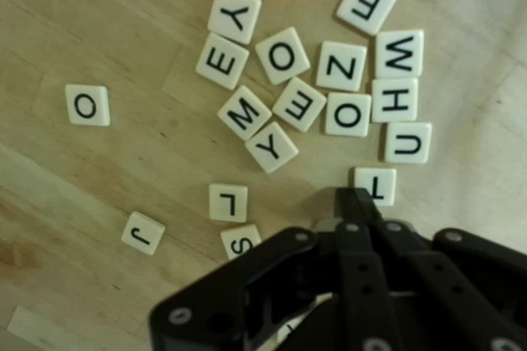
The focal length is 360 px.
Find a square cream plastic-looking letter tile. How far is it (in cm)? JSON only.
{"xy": [143, 231], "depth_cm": 18.7}
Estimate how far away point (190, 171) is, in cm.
17.9
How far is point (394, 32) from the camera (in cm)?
14.7
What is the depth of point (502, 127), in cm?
15.8
